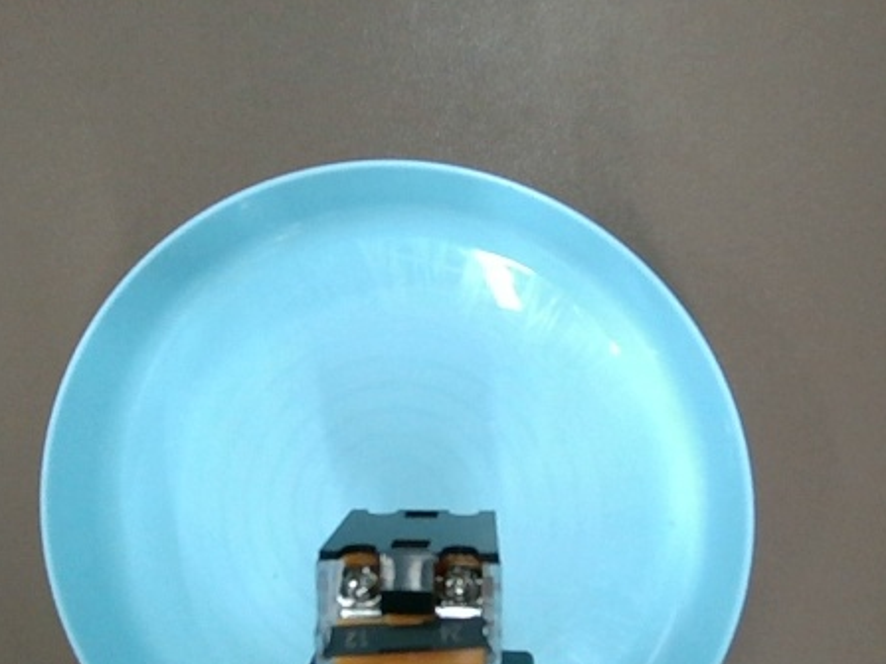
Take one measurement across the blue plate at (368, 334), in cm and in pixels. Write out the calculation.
Real size ≈ 18.2 cm
Edge pixels: (44, 467), (748, 467)
Size in pixels = 748 − 44 = 704 px
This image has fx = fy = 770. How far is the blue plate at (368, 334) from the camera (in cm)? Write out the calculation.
Distance = focal length × real size ÷ size in pixels = 770 × 18.2 ÷ 704 = 19.9 cm
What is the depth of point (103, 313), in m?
0.19
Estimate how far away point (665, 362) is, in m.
0.20
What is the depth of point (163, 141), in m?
0.21
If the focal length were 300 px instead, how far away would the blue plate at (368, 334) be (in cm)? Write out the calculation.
Distance = focal length × real size ÷ size in pixels = 300 × 18.2 ÷ 704 = 7.8 cm
